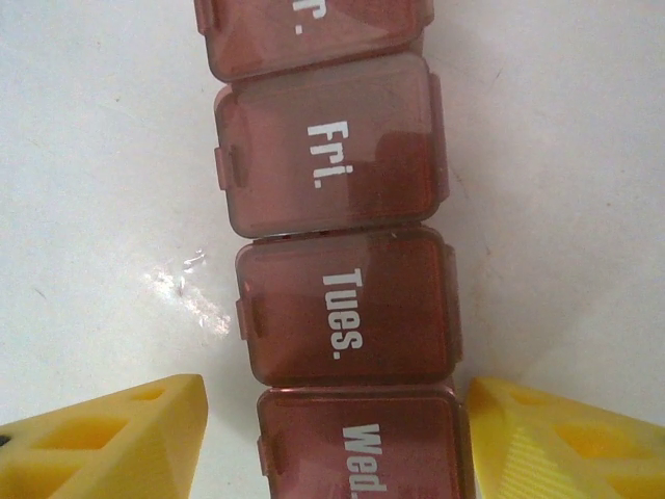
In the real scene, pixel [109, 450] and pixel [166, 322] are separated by 5 cm, point to point.
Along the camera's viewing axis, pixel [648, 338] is 8 cm out.
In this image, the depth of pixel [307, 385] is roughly 8 cm.
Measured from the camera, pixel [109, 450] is 6 cm away.
